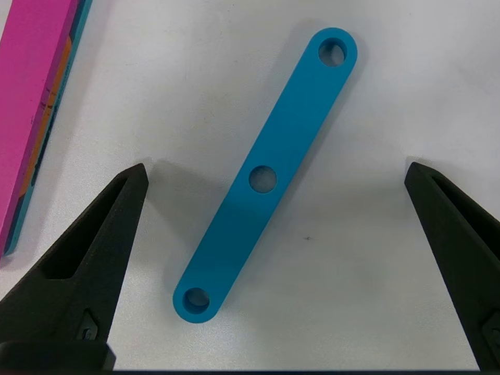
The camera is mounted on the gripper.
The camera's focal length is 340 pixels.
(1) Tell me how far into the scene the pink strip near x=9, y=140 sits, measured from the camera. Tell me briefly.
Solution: Close to 11.6 centimetres.
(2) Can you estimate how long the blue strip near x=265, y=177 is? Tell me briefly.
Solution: About 11.8 centimetres, I think.
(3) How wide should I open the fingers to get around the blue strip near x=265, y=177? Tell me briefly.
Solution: Maybe 1.8 centimetres.
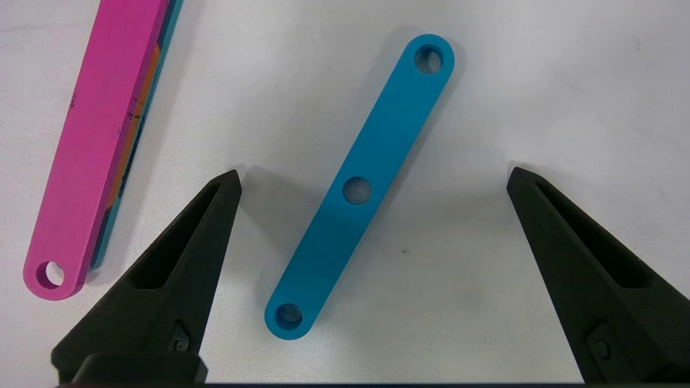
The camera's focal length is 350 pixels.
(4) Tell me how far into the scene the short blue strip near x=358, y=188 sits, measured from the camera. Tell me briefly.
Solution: Close to 12.6 centimetres.
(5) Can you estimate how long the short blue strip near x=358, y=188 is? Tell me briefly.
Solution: About 11.8 centimetres, I think.
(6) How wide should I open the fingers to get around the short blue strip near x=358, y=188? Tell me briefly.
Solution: Maybe 1.8 centimetres.
